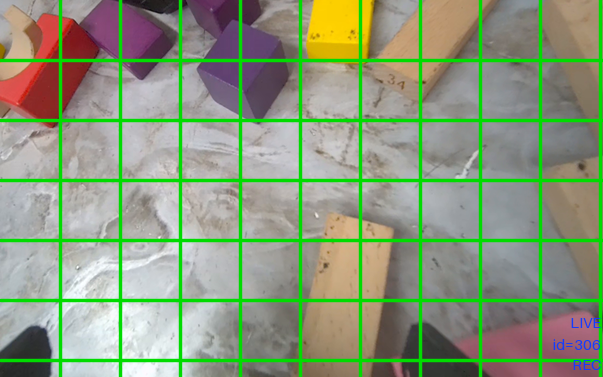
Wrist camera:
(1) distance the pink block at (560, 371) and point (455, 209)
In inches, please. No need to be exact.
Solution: 2
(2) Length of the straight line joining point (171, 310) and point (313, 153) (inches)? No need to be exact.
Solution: 4
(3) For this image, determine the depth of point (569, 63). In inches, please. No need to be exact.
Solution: 7
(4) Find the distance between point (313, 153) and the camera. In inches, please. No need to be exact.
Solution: 7
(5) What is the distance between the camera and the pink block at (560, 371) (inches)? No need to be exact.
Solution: 5
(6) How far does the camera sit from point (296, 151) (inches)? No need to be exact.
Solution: 7
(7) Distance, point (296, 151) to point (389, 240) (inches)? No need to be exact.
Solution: 2
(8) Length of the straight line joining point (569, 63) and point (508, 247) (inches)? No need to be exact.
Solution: 3
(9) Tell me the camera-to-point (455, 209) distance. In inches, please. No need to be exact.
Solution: 6
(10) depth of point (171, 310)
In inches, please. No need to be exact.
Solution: 6
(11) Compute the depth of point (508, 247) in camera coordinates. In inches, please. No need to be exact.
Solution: 6
